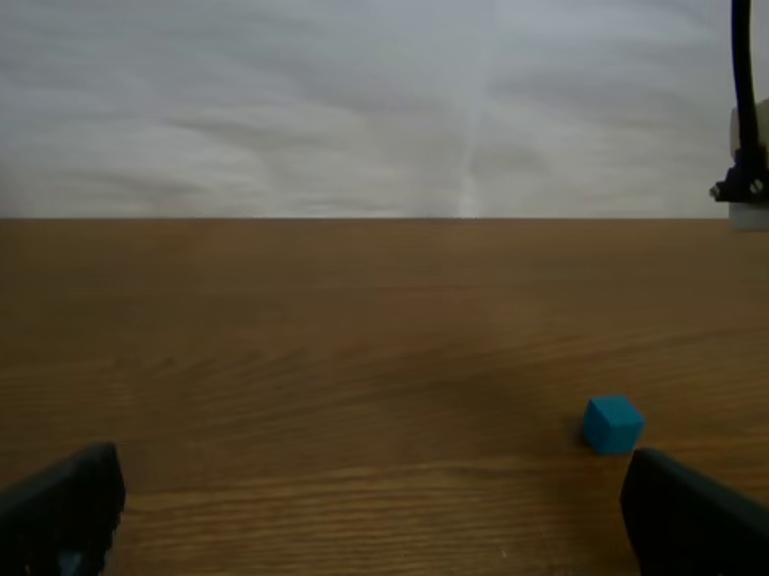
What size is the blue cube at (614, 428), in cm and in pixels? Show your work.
Physical span ≈ 3.8 cm
Opposite edges: (614, 396), (614, 454)
Span in pixels = 454 - 396 = 58 px
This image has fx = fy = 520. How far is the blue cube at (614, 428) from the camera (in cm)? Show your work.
Depth = focal length * physical span / span in pixels = 520 * 3.8 / 58 = 34.1 cm
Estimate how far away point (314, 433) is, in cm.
34.3
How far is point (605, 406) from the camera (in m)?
0.346
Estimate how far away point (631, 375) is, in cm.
42.3
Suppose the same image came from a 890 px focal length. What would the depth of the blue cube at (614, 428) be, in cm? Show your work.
Depth = focal length * physical span / span in pixels = 890 * 3.8 / 58 = 58.3 cm
